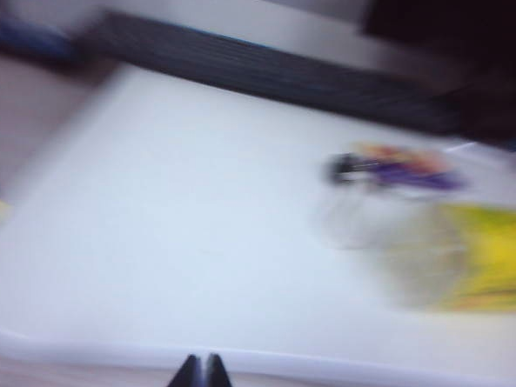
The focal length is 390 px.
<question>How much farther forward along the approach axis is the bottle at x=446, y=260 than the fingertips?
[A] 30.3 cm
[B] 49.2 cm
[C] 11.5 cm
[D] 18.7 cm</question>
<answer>[C] 11.5 cm</answer>
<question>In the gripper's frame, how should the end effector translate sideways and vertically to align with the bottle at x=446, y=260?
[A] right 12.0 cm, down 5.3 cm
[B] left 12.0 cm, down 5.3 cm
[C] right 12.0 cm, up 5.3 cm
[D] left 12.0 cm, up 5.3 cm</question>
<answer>[A] right 12.0 cm, down 5.3 cm</answer>
